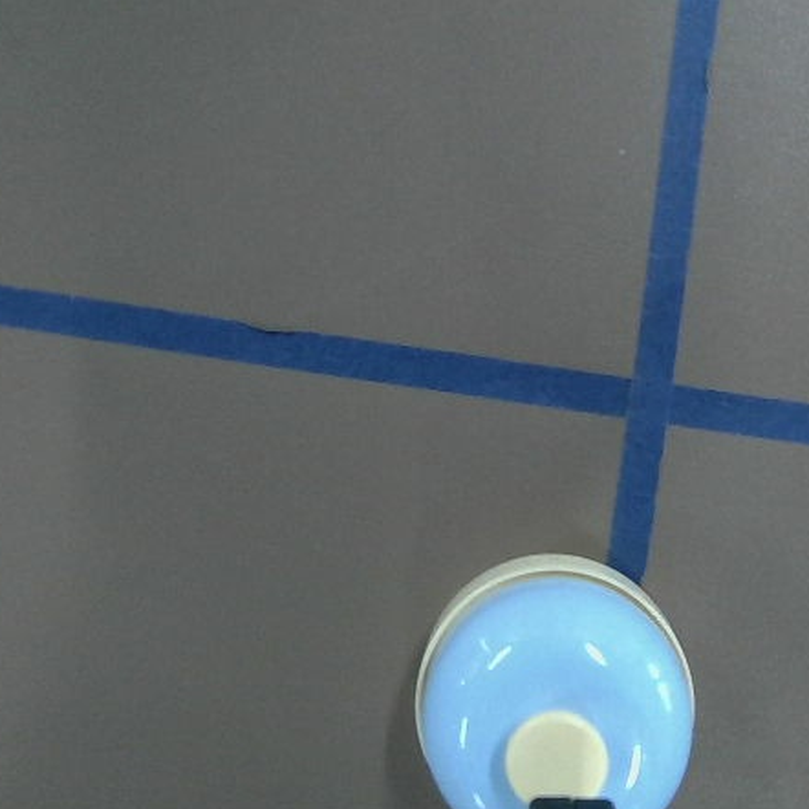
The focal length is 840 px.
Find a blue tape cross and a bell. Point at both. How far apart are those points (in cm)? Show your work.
Blue tape cross: pixel (650, 398), depth ~ 20.8 cm
Bell: pixel (555, 694), depth ~ 17.1 cm
Difference in the image plane ~ 6.5 cm
Depth difference = 20.8 - 17.1 = 3.7 cm
Straight-line distance = sqrt(difference in the image plane**2 + depth difference**2) = sqrt(6.5**2 + 3.7**2) = 7.5 cm
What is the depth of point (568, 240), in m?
0.208
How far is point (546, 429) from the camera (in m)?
0.208
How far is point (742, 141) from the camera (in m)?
0.208
